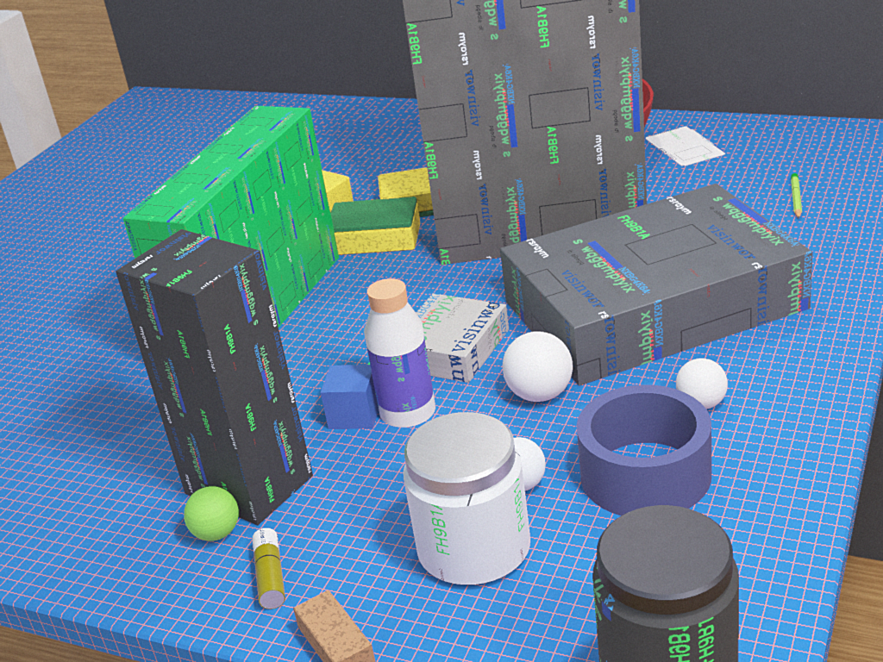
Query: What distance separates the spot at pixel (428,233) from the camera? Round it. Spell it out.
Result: one hundred twenty-eight centimetres
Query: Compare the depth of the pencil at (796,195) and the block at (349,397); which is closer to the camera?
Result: the block
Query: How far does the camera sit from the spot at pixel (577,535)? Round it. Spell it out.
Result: eighty-eight centimetres
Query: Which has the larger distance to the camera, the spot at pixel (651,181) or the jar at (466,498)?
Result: the spot at pixel (651,181)
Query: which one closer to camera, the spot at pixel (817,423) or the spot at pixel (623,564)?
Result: the spot at pixel (623,564)
